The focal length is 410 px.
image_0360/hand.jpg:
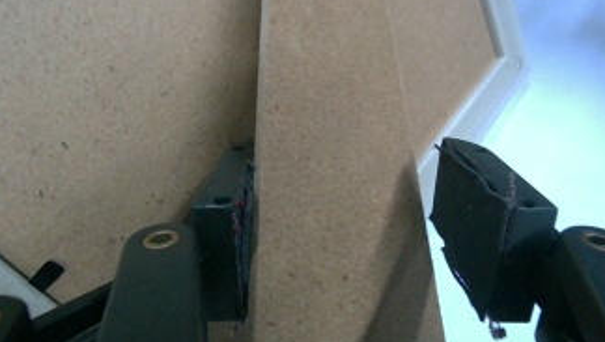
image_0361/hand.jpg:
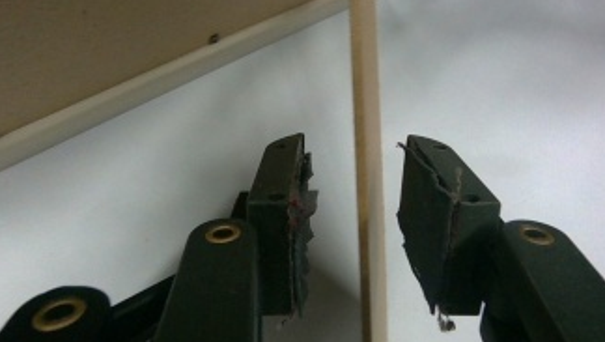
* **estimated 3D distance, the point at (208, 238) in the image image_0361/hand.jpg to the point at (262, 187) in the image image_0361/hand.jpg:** 16 mm
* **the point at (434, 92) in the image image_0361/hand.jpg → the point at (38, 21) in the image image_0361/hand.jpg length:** 178 mm
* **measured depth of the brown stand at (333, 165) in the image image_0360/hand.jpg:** 88 mm
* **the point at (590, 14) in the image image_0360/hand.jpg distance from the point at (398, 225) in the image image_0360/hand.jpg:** 289 mm
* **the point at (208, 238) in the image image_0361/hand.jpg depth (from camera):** 72 mm
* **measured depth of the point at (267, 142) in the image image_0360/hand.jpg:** 86 mm
